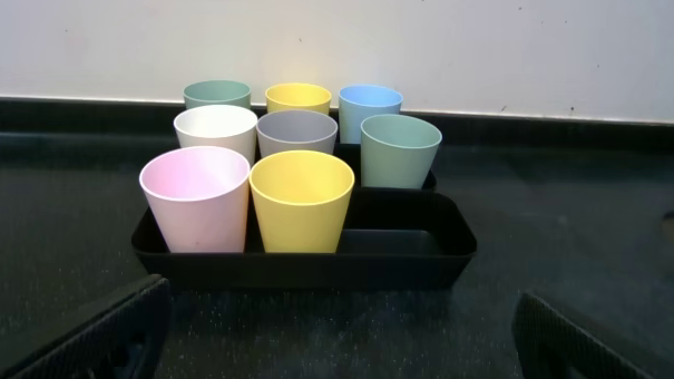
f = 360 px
Operator: How distant is the spot at column 10, row 321 from the black tray at pixel column 422, row 243?
[1] 61mm [2] 107mm [3] 324mm [4] 186mm
Robot: 3
Operator: How distant is the spot at column 253, row 343 from the spot at column 461, row 77?
[1] 411mm [2] 230mm
Robot: 1
Operator: How distant is the spot at column 106, row 253 from the spot at column 557, row 347?
[1] 157mm [2] 331mm
Robot: 2
Operator: How distant is the spot at column 230, row 361 from the spot at column 537, row 50?
[1] 169mm [2] 872mm [3] 292mm [4] 504mm
Robot: 4
Operator: Could you check which is nearer to the camera, the spot at column 230, row 361 or the black tray at pixel column 422, row 243?
[1] the black tray at pixel column 422, row 243 [2] the spot at column 230, row 361
Robot: 2
Operator: which is nearer, the spot at column 461, row 77 or the spot at column 10, row 321
[1] the spot at column 10, row 321 [2] the spot at column 461, row 77
Robot: 1
Operator: depth from camera for the spot at column 253, row 343
[1] 524mm [2] 240mm [3] 1146mm
Robot: 2
Operator: Camera distance of the spot at column 537, row 50?
[1] 133mm [2] 252mm [3] 476mm
Robot: 3
